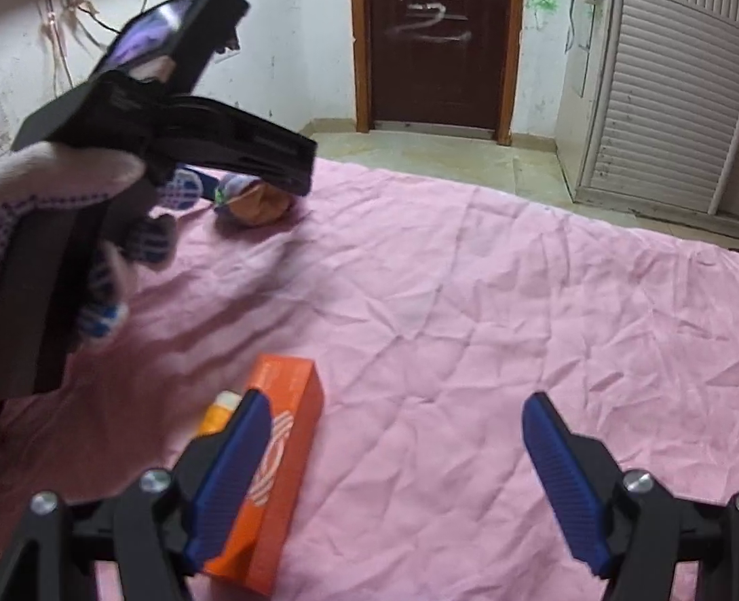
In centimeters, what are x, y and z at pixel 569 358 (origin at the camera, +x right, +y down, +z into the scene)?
(9.6, 2.8, 18.4)

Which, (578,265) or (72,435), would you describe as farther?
(578,265)

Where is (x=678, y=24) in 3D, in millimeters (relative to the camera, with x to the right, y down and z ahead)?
(1192, -1091, 1022)

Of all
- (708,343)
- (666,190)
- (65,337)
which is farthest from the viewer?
(666,190)

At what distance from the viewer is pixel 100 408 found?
0.557 feet

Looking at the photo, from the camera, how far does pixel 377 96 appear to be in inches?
87.91

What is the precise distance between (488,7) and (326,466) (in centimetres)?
232.3

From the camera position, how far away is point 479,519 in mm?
134

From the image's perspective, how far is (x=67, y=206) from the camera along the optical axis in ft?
0.402

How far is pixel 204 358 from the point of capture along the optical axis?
7.65 inches

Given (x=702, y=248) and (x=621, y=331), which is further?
(x=702, y=248)

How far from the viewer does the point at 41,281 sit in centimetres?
12.7

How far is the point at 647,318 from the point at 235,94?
5.800 feet

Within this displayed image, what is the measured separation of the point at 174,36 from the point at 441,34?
224.2 cm

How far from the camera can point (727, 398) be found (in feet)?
0.500

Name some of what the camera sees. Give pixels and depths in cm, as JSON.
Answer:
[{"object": "orange box", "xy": [271, 483], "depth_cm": 12.4}]

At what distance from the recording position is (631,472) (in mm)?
69

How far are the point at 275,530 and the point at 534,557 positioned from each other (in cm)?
9.0
